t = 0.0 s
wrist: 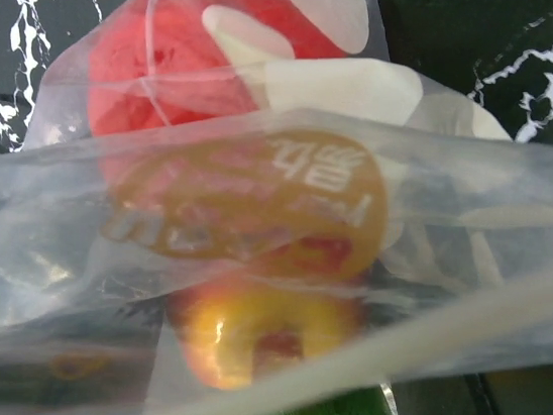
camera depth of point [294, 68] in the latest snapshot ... 8.6 centimetres
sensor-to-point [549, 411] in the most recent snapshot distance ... 5.5 centimetres
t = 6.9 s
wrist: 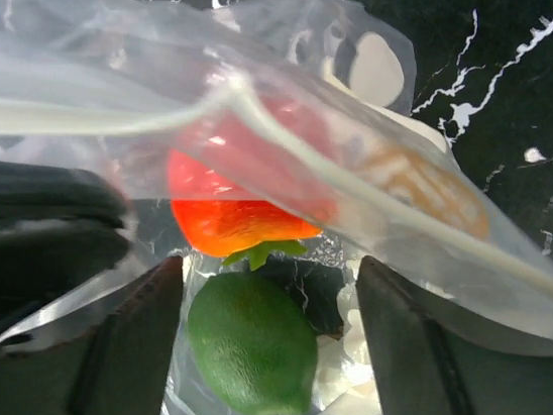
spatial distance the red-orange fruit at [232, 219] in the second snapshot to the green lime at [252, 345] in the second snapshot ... 7.8 centimetres
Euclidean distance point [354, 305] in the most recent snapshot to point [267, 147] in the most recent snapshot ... 10.2 centimetres
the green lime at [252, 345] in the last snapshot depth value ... 19.6 centimetres
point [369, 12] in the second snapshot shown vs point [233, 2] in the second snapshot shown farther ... point [233, 2] in the second snapshot shown
